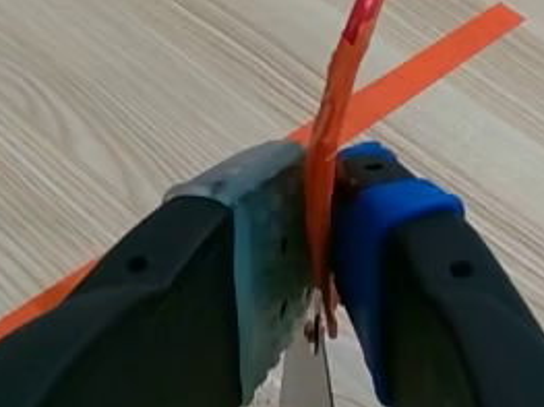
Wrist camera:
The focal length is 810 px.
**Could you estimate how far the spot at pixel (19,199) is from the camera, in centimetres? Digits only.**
33.2

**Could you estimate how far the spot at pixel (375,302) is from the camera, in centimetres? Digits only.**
10.6

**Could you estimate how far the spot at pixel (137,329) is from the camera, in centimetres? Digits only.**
8.3

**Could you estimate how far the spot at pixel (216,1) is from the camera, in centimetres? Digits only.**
43.1

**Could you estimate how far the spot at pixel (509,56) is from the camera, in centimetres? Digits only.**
43.1

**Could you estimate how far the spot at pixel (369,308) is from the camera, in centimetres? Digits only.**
10.8

